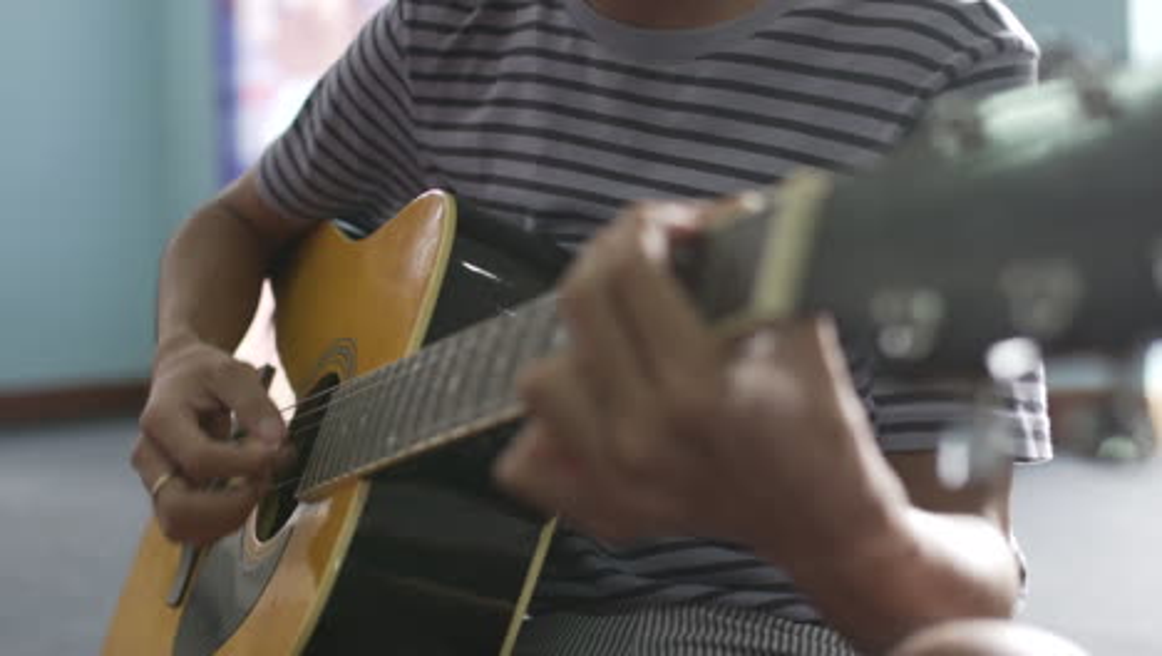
[INFO] width across the guitar fretboard: 0.047 m.
[INFO] depth at the guitar fretboard: 1.108 m.
